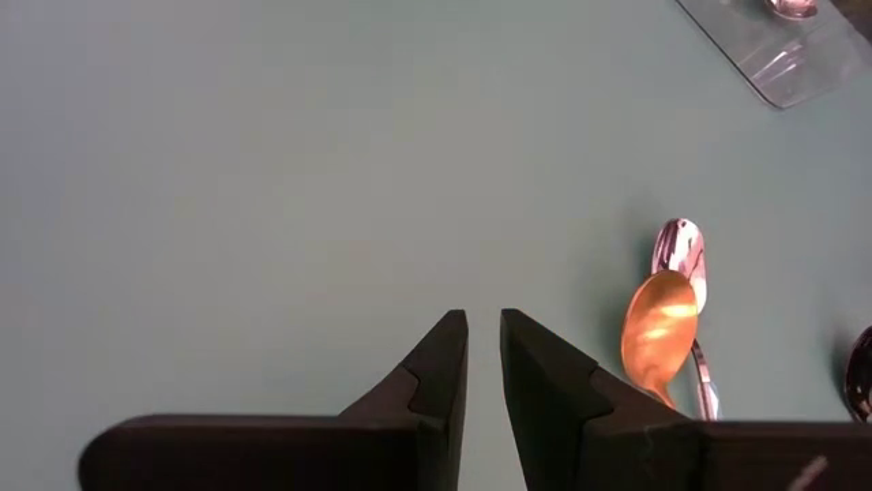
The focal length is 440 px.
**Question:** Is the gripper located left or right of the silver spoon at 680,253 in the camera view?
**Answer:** left

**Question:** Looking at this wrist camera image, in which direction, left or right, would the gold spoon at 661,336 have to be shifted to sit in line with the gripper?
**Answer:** left

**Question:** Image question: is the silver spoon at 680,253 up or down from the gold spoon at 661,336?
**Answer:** up

